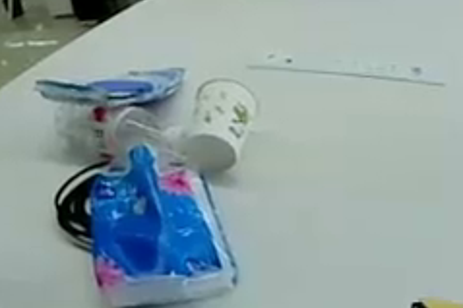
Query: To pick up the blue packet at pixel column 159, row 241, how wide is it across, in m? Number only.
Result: 0.101
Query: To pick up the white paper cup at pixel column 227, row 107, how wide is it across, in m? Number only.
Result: 0.055
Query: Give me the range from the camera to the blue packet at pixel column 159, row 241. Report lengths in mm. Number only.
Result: 290
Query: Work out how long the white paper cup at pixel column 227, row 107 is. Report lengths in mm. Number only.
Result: 95
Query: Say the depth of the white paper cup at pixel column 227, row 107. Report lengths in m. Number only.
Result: 0.405
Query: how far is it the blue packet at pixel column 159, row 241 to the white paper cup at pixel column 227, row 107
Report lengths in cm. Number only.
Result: 16.5
